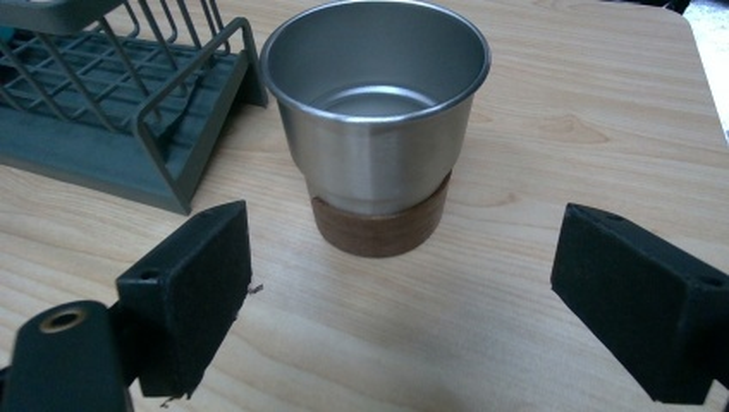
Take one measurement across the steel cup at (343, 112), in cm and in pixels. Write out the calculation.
True size ≈ 6.9 cm
Edges: (267, 88), (460, 151)
Apparent size = √((460 - 267)² + (151 - 88)²) = 203 px
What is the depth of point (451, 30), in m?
0.143
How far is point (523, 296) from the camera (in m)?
0.157
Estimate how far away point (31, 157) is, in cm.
20.3
